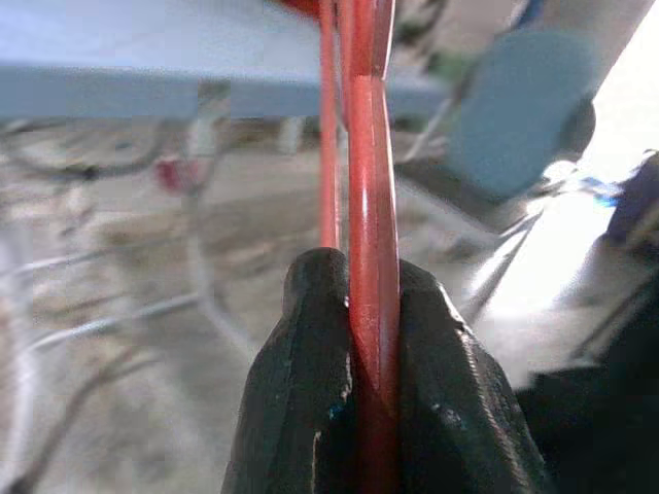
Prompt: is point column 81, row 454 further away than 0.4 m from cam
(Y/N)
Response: Y.

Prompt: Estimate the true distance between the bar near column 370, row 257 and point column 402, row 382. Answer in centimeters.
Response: 2.1 cm.

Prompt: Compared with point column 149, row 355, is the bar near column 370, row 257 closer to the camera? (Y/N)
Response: Y.

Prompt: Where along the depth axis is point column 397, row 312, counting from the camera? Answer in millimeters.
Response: 70 mm.

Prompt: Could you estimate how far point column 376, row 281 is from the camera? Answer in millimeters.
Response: 71 mm.

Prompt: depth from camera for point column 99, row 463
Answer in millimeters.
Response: 800 mm.

